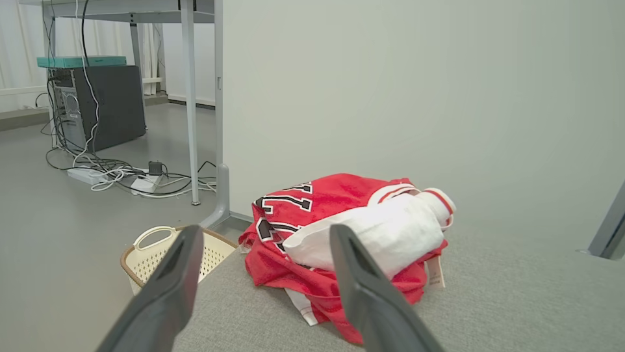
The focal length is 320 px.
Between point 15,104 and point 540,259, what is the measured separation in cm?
301.3

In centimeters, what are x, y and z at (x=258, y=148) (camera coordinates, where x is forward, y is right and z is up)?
(96.9, -16.2, 8.5)

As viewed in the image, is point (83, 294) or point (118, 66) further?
point (118, 66)

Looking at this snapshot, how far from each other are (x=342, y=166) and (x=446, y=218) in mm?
609

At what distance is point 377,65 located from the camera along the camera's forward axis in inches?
31.57

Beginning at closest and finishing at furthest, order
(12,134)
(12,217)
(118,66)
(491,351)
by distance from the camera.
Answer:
(491,351) < (12,217) < (118,66) < (12,134)

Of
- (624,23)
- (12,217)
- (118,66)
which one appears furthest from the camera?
(118,66)

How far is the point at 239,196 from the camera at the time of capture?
3.445 ft

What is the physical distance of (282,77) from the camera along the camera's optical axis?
0.883 m

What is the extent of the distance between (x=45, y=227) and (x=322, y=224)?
1.280 meters

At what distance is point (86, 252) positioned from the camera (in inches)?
37.41

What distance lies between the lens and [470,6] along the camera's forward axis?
71.4 cm

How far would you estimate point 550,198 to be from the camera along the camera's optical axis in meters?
0.751

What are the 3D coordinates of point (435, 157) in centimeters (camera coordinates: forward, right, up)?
(81.3, 29.5, 4.2)

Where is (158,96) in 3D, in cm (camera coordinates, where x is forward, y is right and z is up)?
(314.0, -154.2, 80.7)

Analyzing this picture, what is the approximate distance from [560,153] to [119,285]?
3.737 feet

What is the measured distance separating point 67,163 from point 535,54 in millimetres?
1995

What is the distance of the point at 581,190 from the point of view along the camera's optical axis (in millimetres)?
727

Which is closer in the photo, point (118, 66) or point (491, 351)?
point (491, 351)

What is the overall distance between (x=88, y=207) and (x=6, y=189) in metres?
0.474

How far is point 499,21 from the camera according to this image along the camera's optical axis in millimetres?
704

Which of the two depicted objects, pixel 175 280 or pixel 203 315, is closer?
pixel 175 280

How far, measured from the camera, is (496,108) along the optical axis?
0.744m
